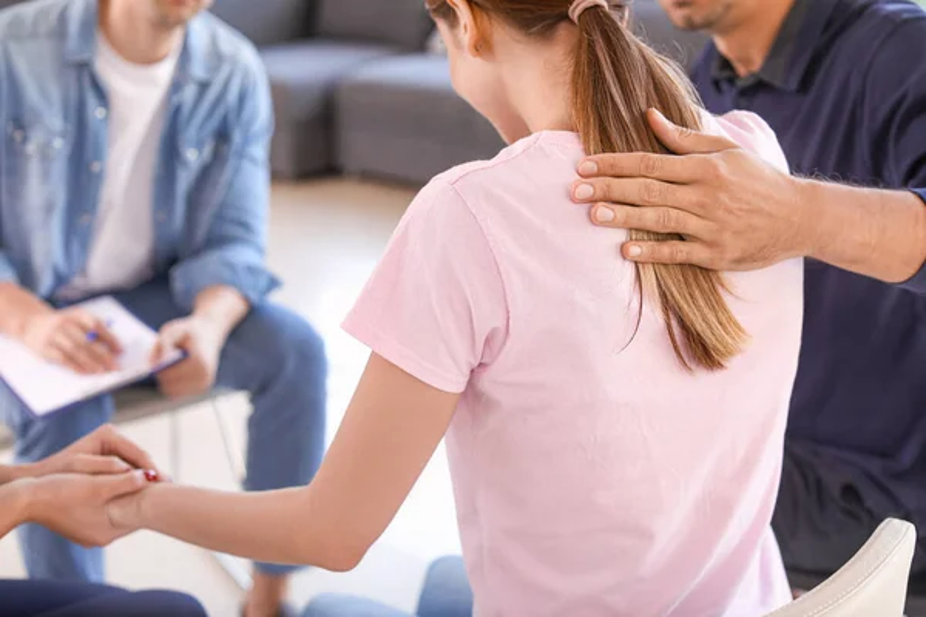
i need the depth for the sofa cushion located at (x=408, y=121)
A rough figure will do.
15 feet.
